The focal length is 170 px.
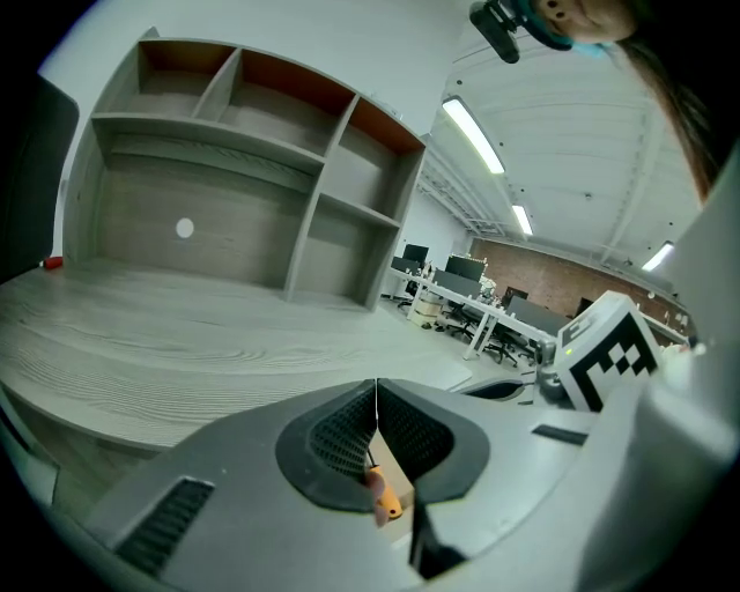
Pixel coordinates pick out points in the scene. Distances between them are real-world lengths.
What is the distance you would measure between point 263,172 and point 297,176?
0.300ft

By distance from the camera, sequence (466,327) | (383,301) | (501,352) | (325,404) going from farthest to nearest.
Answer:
(383,301), (466,327), (501,352), (325,404)

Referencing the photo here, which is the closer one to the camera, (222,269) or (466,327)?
(222,269)

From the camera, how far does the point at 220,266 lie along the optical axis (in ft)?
1.25

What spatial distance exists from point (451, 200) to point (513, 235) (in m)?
2.11

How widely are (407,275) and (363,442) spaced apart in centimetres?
316.3

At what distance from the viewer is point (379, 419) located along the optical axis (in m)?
0.10

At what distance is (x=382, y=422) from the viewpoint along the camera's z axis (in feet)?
0.31

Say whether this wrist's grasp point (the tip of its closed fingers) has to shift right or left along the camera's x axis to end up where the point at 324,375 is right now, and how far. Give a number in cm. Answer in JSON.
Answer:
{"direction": "left", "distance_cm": 7.3}

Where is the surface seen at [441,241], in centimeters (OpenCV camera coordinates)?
(178.8, -140.8, 431.8)

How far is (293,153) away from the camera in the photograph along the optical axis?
0.971 feet

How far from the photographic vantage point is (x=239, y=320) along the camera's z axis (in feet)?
0.85

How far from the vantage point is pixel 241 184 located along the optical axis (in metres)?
0.34

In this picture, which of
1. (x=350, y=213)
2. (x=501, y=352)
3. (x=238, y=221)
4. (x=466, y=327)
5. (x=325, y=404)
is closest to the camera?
(x=325, y=404)

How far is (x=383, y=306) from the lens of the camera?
343.5cm

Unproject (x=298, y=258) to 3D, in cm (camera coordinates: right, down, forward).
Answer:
(-16.9, -8.3, 37.8)

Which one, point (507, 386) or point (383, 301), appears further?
point (383, 301)

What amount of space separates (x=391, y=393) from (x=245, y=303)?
14.34 inches

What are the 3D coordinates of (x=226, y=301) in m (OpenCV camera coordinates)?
(-0.301, 0.014, 0.298)

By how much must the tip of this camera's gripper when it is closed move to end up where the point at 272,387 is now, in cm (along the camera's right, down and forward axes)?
(-12.1, 5.1, 5.7)

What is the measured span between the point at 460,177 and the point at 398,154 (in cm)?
306.4

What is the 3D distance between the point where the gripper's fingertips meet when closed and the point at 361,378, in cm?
14.4

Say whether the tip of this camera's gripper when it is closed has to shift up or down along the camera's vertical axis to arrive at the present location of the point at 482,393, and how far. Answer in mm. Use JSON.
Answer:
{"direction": "down", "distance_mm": 55}

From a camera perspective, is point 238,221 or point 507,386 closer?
point 507,386

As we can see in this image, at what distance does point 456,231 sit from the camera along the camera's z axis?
446.8cm

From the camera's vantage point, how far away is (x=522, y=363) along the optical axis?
8.536 feet

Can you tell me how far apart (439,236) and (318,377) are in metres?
4.70
